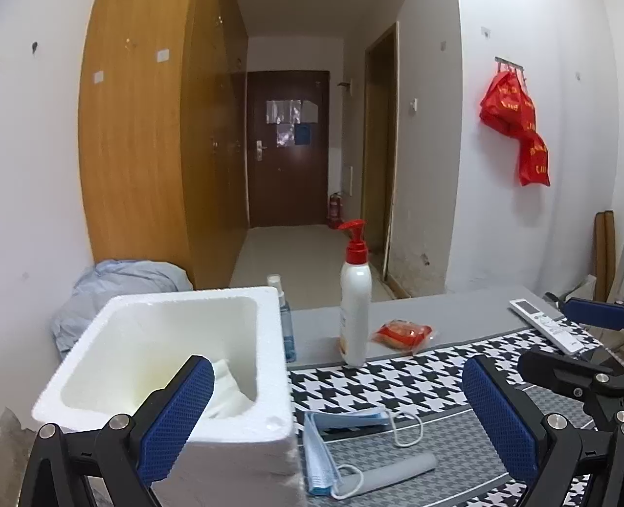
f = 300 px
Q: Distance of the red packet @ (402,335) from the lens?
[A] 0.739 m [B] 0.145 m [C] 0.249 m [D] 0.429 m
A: D
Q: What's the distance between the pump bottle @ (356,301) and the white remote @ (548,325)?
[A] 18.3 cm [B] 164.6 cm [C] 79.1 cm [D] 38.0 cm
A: D
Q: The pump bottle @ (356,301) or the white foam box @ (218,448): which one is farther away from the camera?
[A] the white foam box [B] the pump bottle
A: B
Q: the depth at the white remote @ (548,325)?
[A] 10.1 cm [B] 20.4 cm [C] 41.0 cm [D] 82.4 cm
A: C
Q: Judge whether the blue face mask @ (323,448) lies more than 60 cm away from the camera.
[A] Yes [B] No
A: B
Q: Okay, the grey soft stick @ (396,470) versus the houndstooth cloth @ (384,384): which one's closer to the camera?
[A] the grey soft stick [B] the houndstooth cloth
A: A
